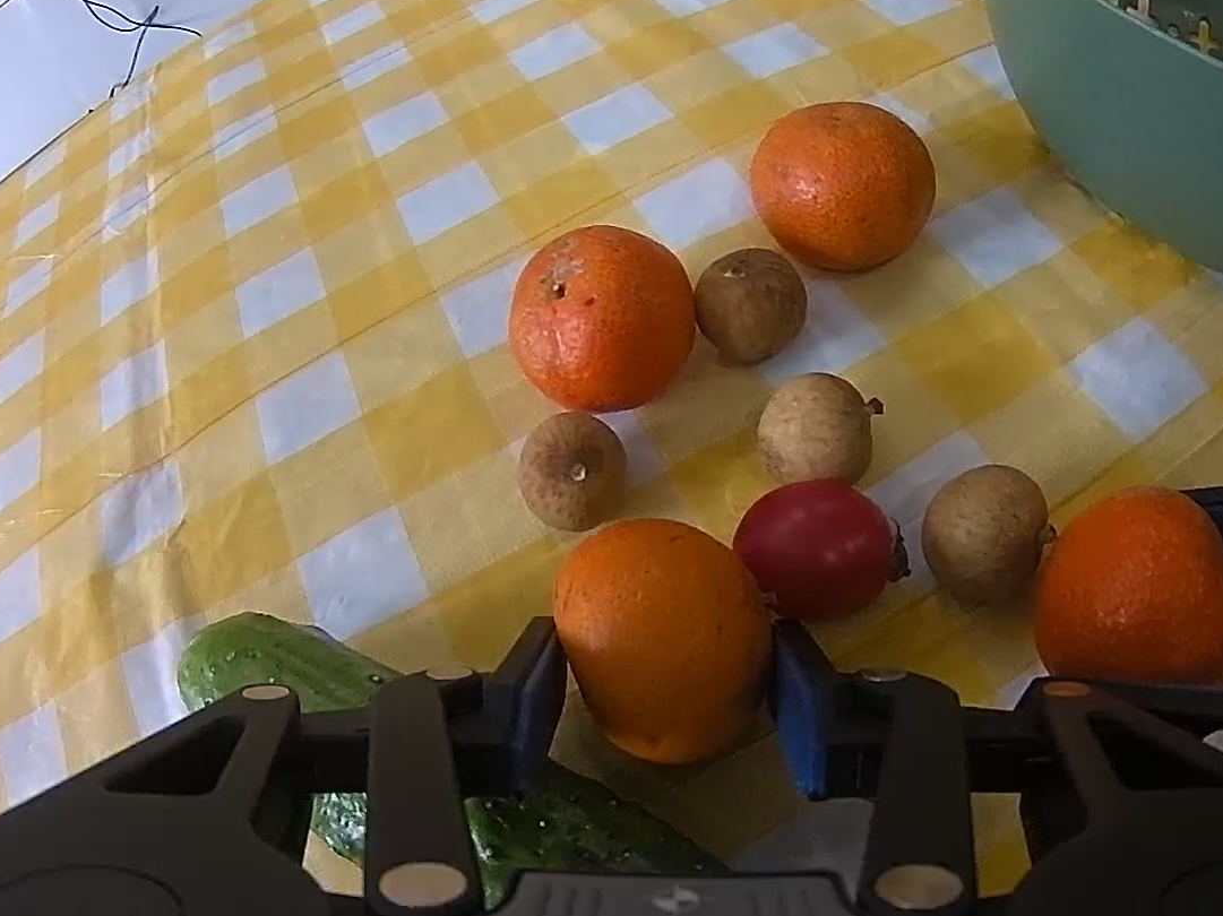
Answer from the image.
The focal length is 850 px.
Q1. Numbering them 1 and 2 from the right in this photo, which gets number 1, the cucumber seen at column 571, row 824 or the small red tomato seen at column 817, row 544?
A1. the small red tomato

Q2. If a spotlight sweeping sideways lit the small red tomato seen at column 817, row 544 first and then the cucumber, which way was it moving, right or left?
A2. left

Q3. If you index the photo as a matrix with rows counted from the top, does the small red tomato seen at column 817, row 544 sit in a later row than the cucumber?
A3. no

